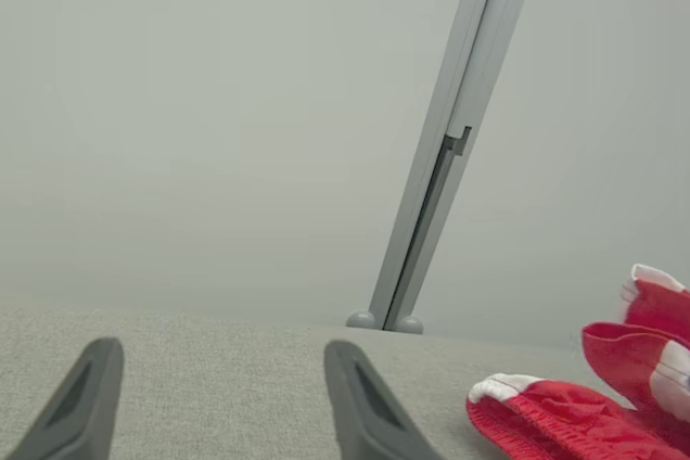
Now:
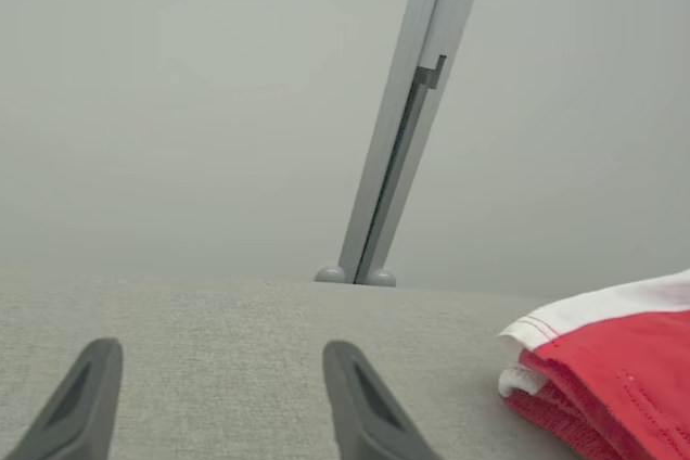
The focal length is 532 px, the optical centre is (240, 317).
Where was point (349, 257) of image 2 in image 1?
[379, 304]
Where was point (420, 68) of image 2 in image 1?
[447, 137]
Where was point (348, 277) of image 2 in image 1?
[378, 322]
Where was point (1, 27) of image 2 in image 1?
[81, 97]
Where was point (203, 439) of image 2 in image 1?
[259, 454]
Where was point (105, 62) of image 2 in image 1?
[168, 128]
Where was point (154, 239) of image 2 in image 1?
[201, 281]
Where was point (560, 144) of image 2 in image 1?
[579, 206]
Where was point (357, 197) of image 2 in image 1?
[388, 250]
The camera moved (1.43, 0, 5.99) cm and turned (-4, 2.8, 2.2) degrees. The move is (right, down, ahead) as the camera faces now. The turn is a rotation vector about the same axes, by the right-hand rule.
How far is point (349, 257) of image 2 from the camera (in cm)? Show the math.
Same point in image 1: (379, 304)
Lens distortion: small
With the camera's turn undone = (379, 304) rotated by (4, -2.8, -2.2) degrees = (351, 262)
Parallax in y = 262 - 257 = 5 px, too small to triangulate
Estimated depth ≈ 70.5 cm
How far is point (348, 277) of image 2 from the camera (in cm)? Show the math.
Same point in image 1: (378, 322)
Lens distortion: small
With the camera's turn undone = (378, 322) rotated by (4, -2.8, -2.2) degrees = (350, 280)
Parallax in y = 280 - 277 = 3 px, too small to triangulate
Estimated depth ≈ 71.5 cm
